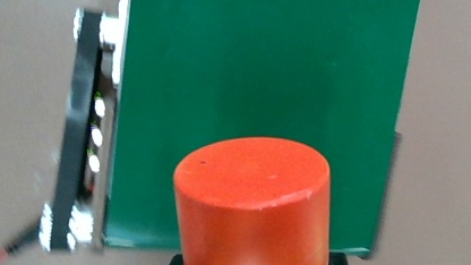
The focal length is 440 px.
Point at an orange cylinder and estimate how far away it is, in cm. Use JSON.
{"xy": [253, 196], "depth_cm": 12.1}
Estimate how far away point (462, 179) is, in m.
0.354
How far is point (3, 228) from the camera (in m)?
0.268
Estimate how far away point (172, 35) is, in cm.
21.2
